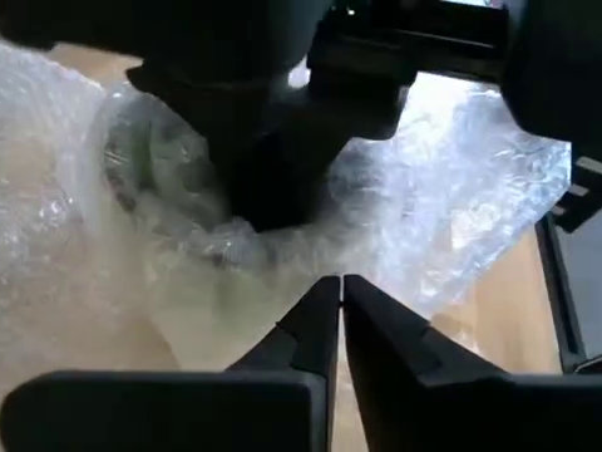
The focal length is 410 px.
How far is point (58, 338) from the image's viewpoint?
181 mm

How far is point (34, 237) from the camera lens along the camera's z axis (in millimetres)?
209

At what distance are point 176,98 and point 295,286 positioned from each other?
7.3cm

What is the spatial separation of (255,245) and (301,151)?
39 mm

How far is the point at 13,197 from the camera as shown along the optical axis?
0.221 metres

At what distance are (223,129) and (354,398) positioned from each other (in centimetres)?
14.8

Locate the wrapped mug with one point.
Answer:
(161, 188)

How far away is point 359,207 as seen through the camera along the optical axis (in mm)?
147

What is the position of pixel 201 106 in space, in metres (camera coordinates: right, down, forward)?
(-0.029, -0.034, 0.116)

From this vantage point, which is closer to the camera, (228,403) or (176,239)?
(228,403)

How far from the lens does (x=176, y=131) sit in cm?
14.7

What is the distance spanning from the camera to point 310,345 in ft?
0.225

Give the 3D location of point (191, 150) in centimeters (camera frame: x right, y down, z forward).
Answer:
(-4.0, -2.7, 14.6)

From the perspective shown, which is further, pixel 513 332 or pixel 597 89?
pixel 513 332

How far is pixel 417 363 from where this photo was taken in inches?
2.45

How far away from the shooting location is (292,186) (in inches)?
5.40

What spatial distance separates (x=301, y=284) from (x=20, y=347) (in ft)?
0.437
